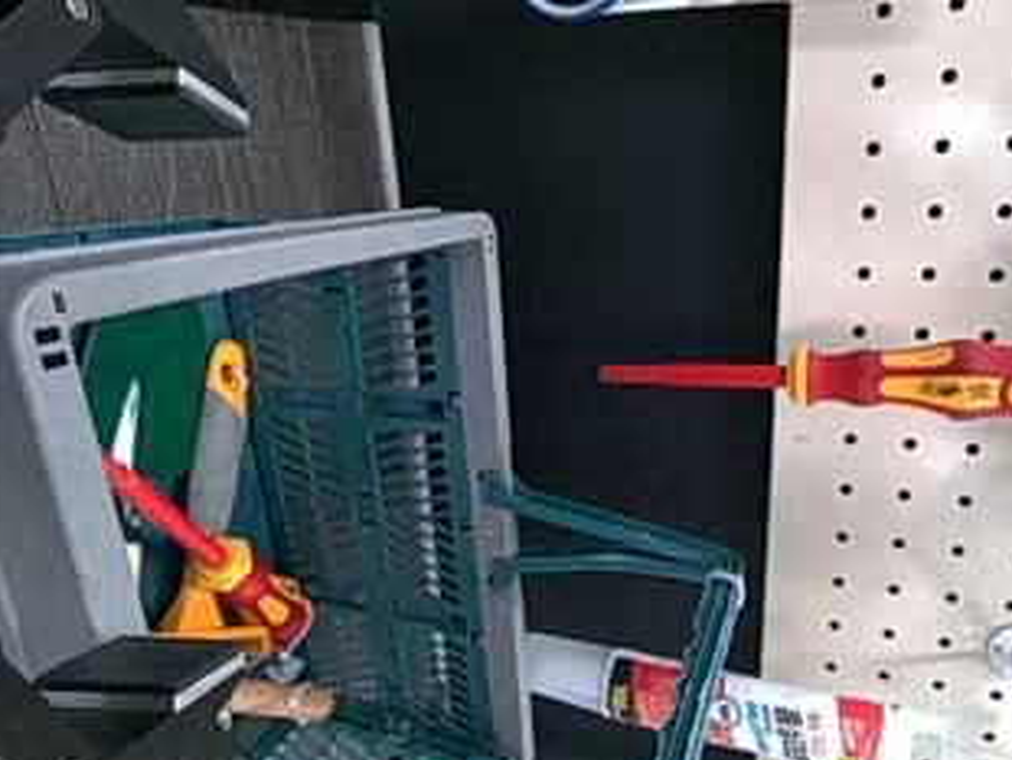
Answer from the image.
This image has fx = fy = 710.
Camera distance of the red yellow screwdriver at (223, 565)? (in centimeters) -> 31.9cm
